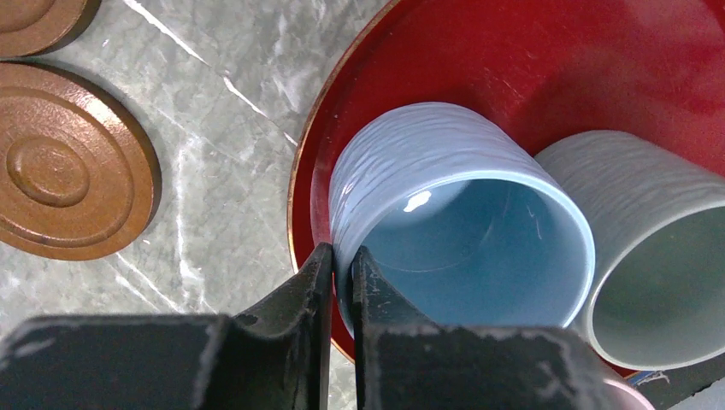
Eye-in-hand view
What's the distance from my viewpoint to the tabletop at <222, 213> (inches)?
Its depth is about 8.8 inches.
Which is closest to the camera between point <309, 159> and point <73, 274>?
Point <309, 159>, I think.
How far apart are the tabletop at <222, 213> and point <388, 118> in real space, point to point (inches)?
I get 4.6 inches.
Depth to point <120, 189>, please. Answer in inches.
8.0 inches from the camera.
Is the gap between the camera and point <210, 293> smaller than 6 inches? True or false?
False
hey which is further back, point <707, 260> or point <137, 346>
Farther: point <707, 260>
